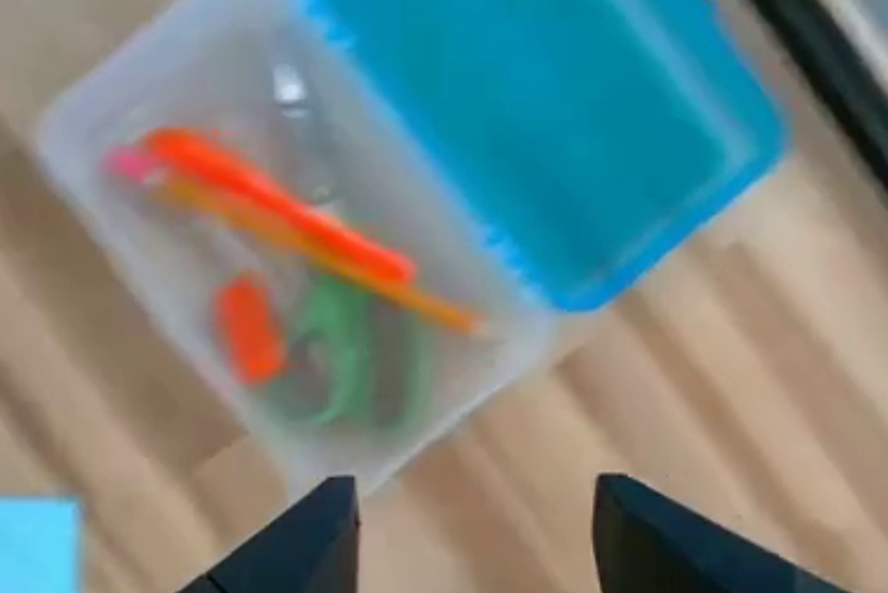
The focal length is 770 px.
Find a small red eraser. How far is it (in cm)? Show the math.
Position in the image: (246, 324)
Edges: (236, 280), (266, 382)
Span in pixels = √((266 - 236)² + (382 - 280)²) = 106 px
True span ≈ 5.0 cm
Depth = focal length × true span / span in pixels = 770 × 5.0 / 106 = 36.3 cm
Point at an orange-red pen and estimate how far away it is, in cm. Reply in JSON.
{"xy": [284, 209], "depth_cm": 35.1}
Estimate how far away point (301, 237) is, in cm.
35.4
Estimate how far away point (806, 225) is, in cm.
37.4
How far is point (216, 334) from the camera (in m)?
0.363
